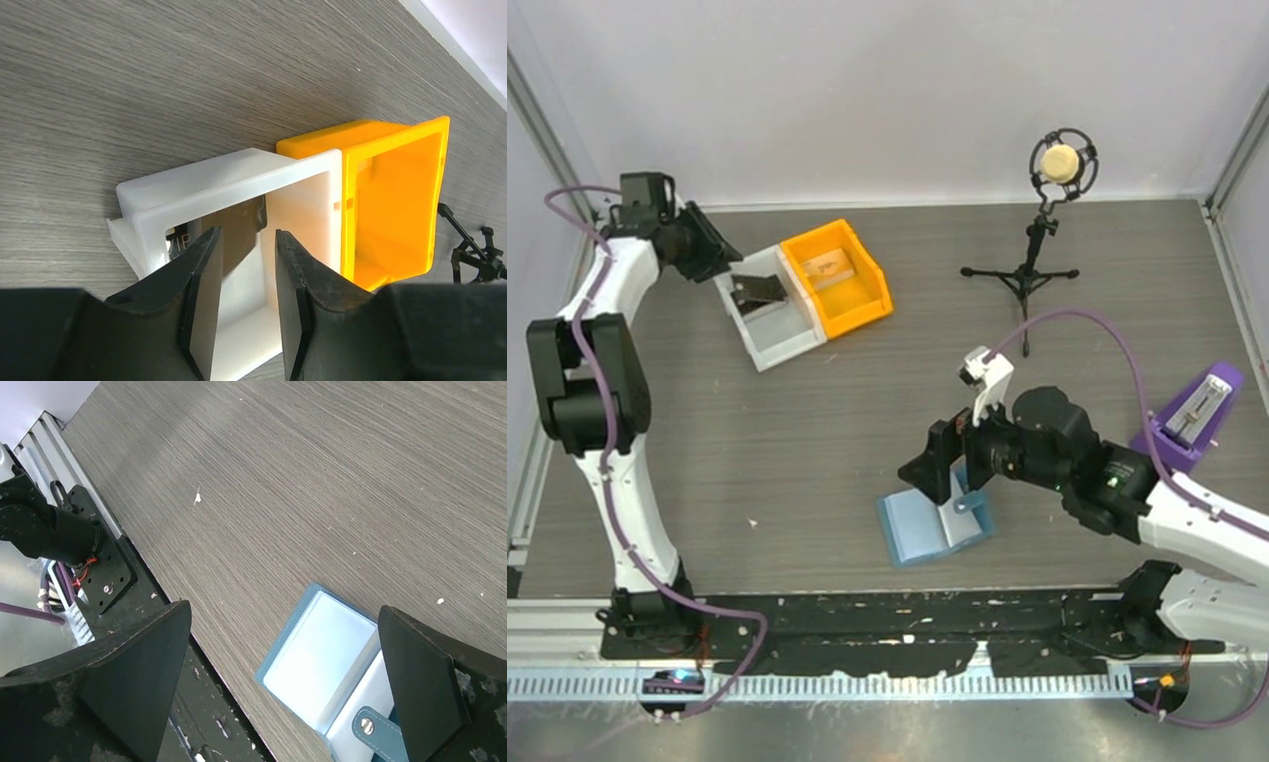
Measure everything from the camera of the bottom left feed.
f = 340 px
how far to the light-blue card holder @ (318, 655) from the fingertips
Answer: 14.4 centimetres
